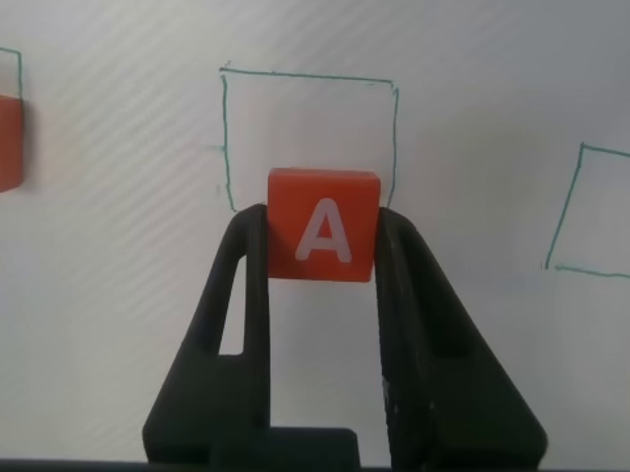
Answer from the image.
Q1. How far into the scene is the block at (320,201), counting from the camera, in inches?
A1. It's about 4.5 in away.

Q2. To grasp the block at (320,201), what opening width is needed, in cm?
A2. About 3.0 cm.

